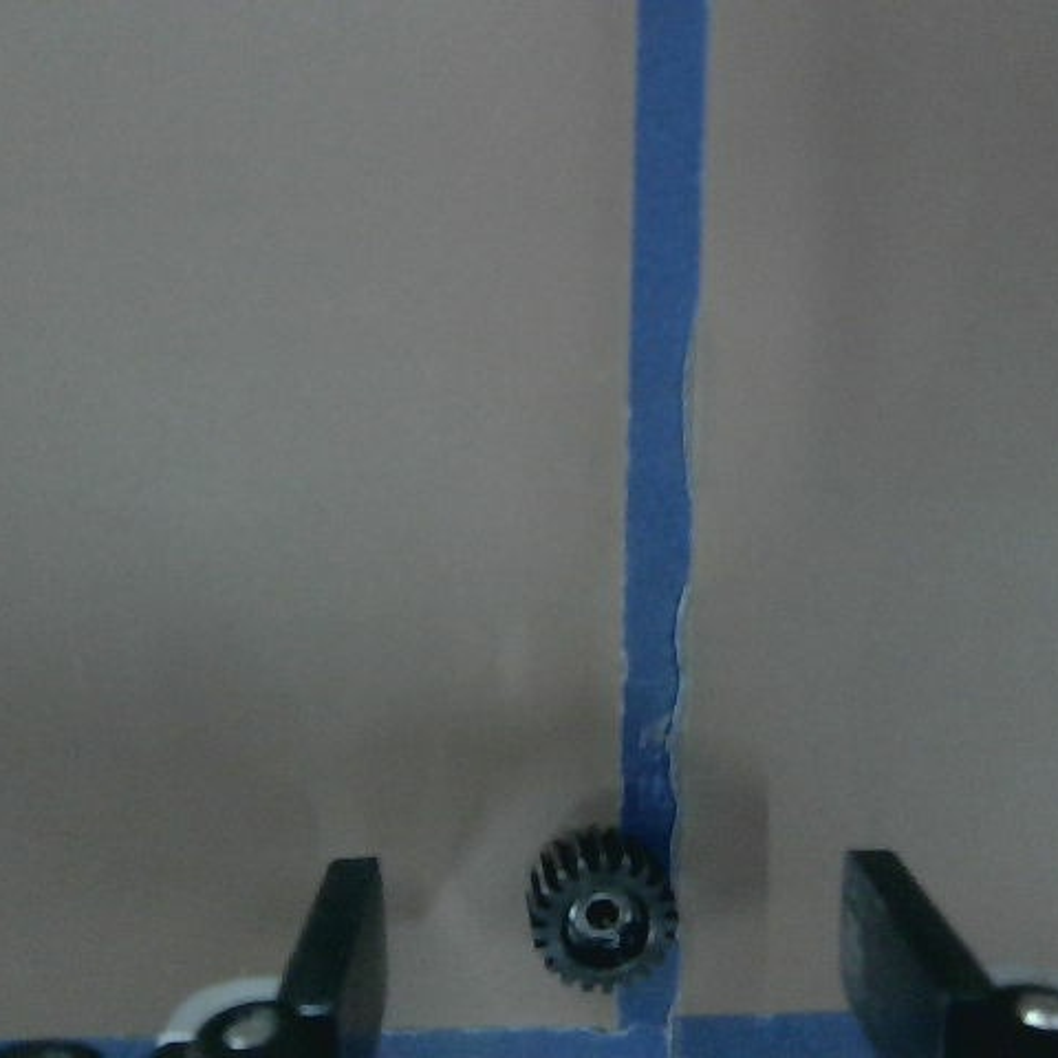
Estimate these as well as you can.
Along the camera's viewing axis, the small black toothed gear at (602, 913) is 15.4 cm out.
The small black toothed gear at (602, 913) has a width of 2.1 cm.
